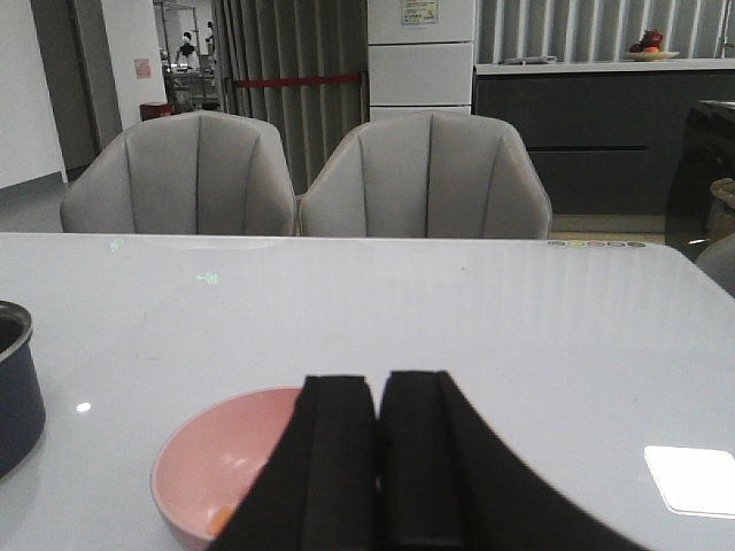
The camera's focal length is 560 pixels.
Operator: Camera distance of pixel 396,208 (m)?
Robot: roughly 1.134 metres
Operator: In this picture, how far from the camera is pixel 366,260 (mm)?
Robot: roughly 794 millimetres
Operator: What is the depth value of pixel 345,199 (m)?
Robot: roughly 1.107 metres
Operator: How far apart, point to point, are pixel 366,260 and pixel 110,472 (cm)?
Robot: roughly 45.9 centimetres
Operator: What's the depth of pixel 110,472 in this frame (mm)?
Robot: roughly 399 millimetres
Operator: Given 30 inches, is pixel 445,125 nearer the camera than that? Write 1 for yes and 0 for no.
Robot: 0
